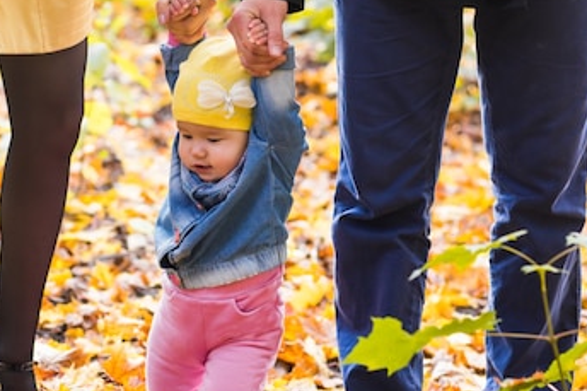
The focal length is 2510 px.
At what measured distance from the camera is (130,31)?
46.5 feet

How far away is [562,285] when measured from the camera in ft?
17.1

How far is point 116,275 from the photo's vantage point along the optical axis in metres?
8.14

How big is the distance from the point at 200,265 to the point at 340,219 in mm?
300

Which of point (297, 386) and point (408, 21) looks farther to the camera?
point (297, 386)

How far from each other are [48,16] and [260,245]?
0.70 meters

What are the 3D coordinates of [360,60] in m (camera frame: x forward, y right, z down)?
(4.91, 0.13, -0.26)

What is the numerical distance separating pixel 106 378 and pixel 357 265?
5.38ft

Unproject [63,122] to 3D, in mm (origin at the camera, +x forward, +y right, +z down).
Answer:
(5551, -509, -163)

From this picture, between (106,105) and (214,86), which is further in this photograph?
(106,105)

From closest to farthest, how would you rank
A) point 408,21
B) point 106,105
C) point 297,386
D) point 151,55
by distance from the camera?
point 408,21, point 297,386, point 106,105, point 151,55

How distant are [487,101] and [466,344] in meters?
2.18

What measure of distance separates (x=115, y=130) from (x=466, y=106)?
1729mm

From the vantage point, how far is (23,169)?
5.62 m

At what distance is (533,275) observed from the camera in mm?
5192

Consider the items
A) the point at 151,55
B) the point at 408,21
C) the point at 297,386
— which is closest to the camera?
the point at 408,21

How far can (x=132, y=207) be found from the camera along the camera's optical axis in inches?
366

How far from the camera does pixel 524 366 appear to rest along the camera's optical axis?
17.6ft

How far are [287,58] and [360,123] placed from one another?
0.24 meters

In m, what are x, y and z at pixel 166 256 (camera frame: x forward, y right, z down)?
(5.13, -0.26, 0.13)

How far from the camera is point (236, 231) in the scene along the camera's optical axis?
5.08 metres

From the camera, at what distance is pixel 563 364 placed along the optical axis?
3370 millimetres

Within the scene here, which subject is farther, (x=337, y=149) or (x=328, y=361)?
(x=337, y=149)
